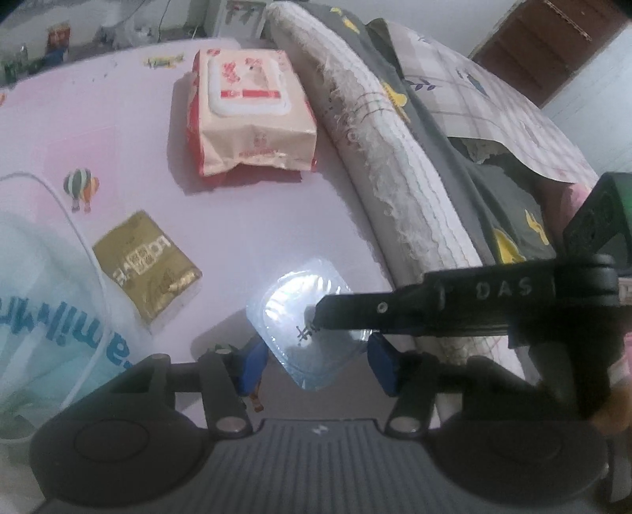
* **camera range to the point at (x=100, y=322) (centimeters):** 12.1
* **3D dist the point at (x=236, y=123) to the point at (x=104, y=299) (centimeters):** 17.0
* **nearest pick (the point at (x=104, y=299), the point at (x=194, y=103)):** point at (x=104, y=299)
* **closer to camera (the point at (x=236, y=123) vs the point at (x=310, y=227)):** point at (x=236, y=123)
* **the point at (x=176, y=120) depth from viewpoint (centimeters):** 25.6
